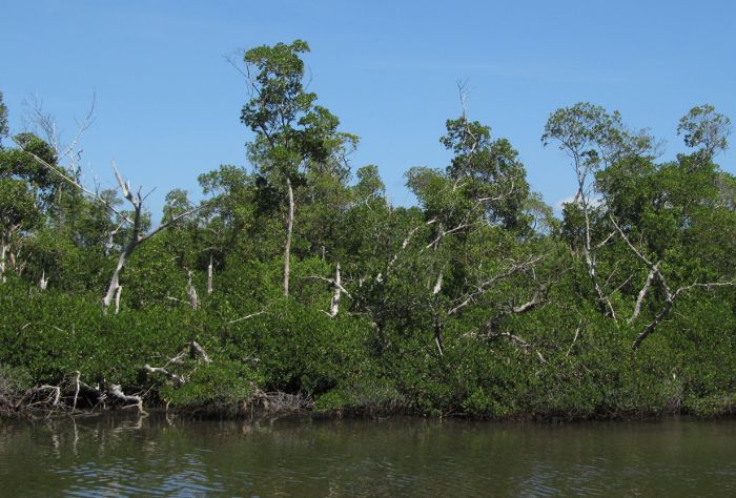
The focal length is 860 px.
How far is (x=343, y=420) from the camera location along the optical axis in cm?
2600

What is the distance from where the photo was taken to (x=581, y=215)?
41062mm

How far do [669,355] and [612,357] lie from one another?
2360 millimetres

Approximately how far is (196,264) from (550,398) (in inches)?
1147

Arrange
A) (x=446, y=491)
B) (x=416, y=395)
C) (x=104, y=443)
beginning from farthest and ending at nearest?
(x=416, y=395) → (x=104, y=443) → (x=446, y=491)

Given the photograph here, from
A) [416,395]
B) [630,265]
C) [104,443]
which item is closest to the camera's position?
[104,443]

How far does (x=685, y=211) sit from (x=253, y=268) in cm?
1988

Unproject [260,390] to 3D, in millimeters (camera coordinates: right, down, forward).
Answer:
(-3282, 4306, 26094)

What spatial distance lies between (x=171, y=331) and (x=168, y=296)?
523cm

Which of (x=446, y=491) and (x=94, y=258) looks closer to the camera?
(x=446, y=491)

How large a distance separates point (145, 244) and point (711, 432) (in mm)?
25389

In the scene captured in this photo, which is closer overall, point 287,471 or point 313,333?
point 287,471

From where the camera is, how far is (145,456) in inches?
748

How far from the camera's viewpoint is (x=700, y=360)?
93.0 ft

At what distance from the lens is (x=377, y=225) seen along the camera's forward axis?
30141 millimetres

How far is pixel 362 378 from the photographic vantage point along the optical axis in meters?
25.9

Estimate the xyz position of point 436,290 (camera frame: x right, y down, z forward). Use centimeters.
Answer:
(236, 142, 2934)

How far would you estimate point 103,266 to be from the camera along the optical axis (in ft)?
122

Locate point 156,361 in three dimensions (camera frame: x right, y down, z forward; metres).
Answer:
(-6.30, 3.36, 25.50)

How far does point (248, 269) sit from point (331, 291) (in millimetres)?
4560

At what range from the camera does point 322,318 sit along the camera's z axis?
26.9m

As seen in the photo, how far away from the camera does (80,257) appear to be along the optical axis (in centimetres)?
3862
